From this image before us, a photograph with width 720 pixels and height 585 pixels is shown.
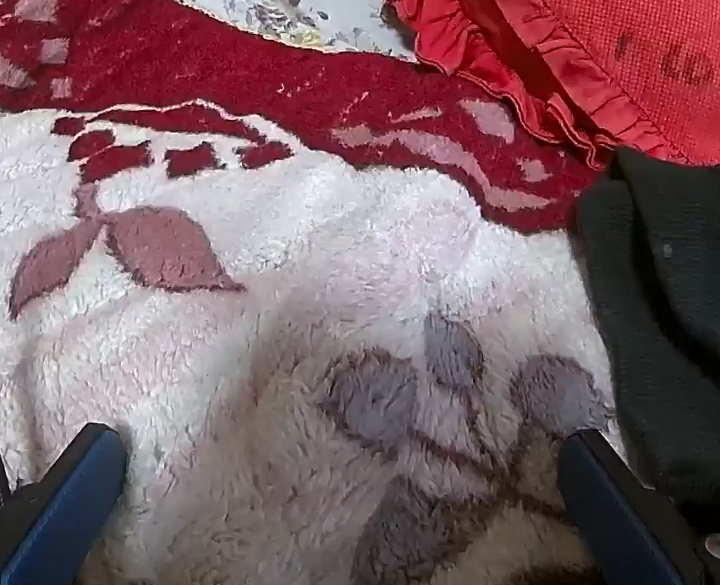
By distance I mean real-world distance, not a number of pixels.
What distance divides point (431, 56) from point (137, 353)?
0.204 metres

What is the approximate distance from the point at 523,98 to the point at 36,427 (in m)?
0.226

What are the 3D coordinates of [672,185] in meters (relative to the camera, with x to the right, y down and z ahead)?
(0.098, -0.033, 0.140)

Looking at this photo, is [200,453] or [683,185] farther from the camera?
[683,185]

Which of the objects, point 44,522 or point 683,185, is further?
point 683,185

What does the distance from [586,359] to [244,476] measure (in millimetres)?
91

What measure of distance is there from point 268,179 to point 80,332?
8.4 centimetres

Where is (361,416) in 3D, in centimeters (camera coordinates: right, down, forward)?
(0.0, 2.5, 10.2)

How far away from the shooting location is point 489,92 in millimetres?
224

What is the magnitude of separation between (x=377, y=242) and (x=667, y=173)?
0.321 ft

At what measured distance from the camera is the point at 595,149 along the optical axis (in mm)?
207

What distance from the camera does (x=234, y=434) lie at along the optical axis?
10.3cm

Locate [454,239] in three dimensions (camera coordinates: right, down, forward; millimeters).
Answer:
(27, -15, 148)

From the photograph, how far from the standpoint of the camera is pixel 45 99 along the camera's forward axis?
0.715ft

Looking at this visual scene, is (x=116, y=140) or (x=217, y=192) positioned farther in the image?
(x=116, y=140)

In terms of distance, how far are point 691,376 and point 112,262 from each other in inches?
6.59

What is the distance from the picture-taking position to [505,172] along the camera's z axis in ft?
0.620

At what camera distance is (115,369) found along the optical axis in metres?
0.119

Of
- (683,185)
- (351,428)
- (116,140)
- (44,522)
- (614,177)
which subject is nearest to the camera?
(44,522)

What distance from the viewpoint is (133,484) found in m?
0.099

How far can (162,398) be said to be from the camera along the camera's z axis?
113mm

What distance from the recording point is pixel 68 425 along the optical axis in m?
0.108

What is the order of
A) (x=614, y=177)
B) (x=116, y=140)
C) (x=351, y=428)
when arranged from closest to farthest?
(x=351, y=428) < (x=614, y=177) < (x=116, y=140)
